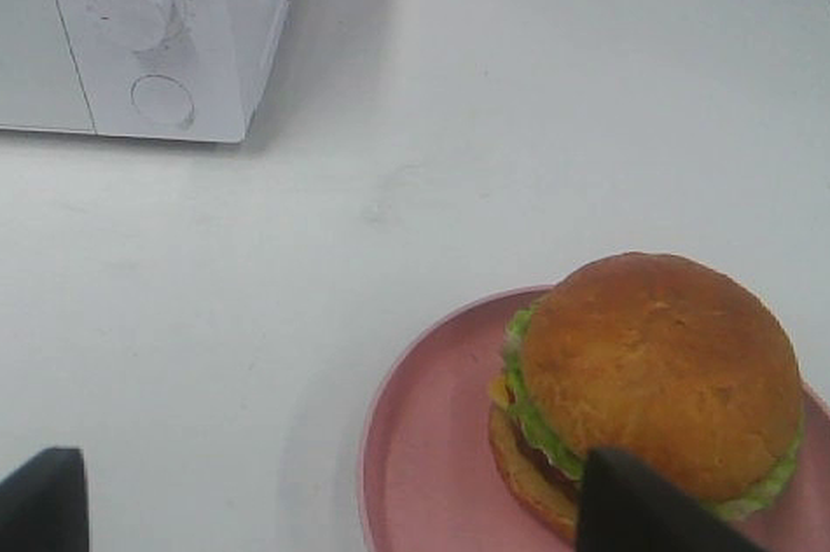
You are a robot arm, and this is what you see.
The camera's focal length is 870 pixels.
Prompt: Find how much the pink plate at [441, 544] is above or below the end effector axis, per the wrist camera. Measure in cm.
Response: down 15.9 centimeters

Prompt: What direction, left or right, puts the gripper in line with the pink plate at [441, 544]?
Response: right

Prompt: Give me the side offset to the burger at [650, 376], measured from the fingertips. Measure in cm.
Response: right 10.9 centimeters

Prompt: Along the gripper's pointing direction, how far is the fingertip plane from the burger at [650, 376]? Measure in cm.
Response: approx. 16.1 centimeters

Prompt: Determine if the end effector, advanced 30 centimeters along its pointing direction, would still be short of the pink plate at [441, 544].
Response: nope

